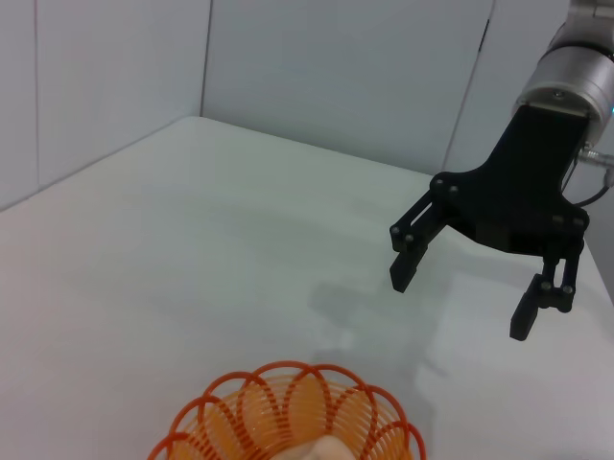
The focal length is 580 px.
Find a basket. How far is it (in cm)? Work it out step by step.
Position in the image: (289, 417)
Edges: (180, 410), (403, 410)
Apparent size = 403 - 180 = 223 px
Real size: about 13.0 cm
Depth = focal length * real size / apparent size = 580 * 13.0 / 223 = 33.8 cm
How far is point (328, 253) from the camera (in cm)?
58.9
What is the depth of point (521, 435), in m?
0.41
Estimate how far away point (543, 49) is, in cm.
77.6
